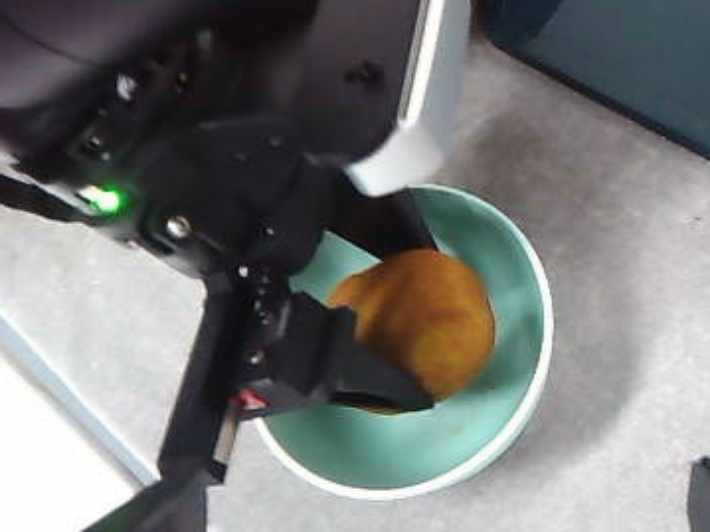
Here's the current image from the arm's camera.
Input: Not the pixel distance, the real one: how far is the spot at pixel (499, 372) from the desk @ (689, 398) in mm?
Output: 73
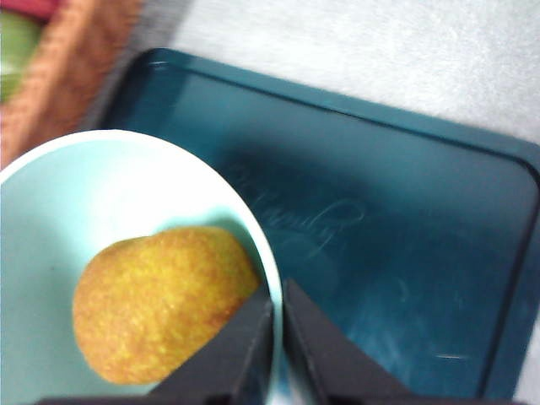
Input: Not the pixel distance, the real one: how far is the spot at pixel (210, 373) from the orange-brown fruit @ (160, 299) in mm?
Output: 52
